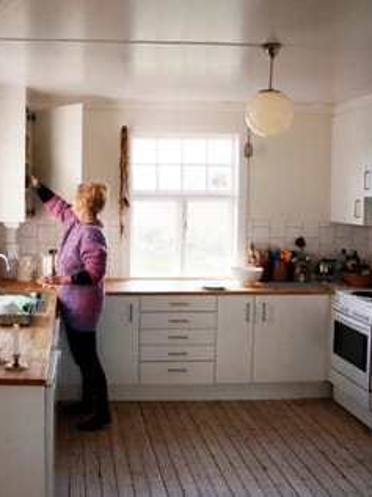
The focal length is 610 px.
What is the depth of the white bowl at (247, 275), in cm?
484.0
